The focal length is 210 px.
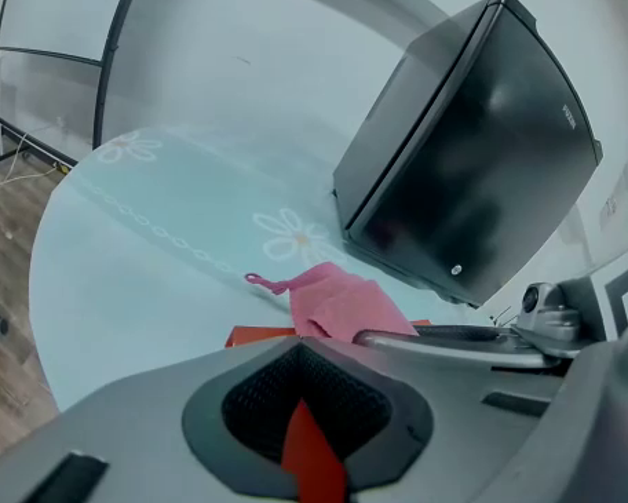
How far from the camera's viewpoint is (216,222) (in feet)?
0.82

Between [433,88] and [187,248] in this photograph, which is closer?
[187,248]

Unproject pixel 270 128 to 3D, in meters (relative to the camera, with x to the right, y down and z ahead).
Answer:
(-0.173, -0.497, 0.744)

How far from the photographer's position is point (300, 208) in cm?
39.2

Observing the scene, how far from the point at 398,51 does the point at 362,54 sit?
0.476ft

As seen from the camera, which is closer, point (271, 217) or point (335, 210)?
point (271, 217)

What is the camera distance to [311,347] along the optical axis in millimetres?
99

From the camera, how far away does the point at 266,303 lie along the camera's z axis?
205 mm

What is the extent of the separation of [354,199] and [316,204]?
0.345ft

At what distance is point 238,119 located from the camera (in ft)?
2.34

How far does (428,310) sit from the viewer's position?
1.146 feet

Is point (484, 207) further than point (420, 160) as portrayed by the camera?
Yes

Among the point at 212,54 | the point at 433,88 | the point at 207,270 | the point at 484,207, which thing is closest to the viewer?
the point at 207,270

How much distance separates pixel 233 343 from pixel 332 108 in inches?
33.64

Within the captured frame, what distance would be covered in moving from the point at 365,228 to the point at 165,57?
3.424 feet

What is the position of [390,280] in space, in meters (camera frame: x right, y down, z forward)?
(0.137, 0.053, 0.364)

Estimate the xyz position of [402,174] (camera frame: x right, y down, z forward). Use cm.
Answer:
(12.4, -10.4, 26.3)

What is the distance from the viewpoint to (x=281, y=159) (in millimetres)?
565

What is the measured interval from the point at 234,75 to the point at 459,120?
0.82 m

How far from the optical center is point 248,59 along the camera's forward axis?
0.58m

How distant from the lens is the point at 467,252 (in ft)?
1.08

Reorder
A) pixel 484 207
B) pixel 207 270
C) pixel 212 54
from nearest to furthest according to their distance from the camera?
pixel 207 270 < pixel 484 207 < pixel 212 54

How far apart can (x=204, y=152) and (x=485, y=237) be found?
22.40 inches
